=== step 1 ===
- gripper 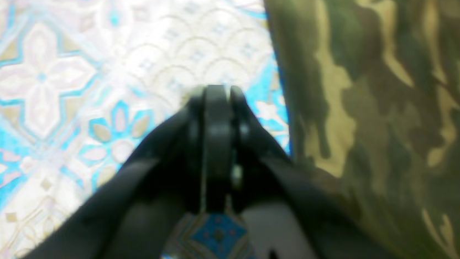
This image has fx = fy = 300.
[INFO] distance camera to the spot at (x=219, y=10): 231 millimetres
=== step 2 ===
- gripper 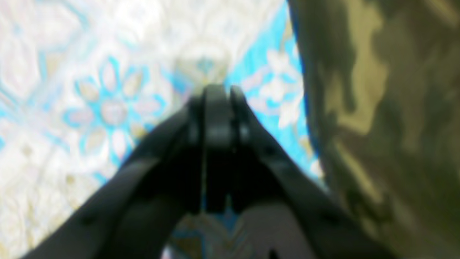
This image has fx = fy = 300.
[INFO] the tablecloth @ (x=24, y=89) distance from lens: 191 millimetres
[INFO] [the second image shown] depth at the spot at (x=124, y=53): 192 millimetres
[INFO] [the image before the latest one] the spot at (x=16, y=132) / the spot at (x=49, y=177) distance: 45 millimetres
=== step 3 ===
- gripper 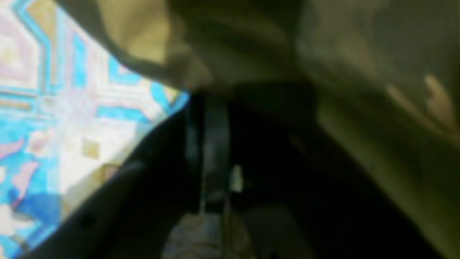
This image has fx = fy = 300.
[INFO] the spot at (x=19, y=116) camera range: 113 millimetres
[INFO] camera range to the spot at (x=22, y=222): 118 millimetres
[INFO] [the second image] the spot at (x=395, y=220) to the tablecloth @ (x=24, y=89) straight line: 242 millimetres
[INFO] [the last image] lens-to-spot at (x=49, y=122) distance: 113 millimetres
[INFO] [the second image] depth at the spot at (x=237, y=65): 190 millimetres
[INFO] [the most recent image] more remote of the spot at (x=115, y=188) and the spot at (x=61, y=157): the spot at (x=61, y=157)
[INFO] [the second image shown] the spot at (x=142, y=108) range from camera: 190 millimetres
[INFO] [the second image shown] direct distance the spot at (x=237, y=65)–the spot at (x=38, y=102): 132 millimetres
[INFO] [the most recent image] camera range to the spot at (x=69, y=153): 115 millimetres
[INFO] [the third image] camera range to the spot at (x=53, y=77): 110 millimetres
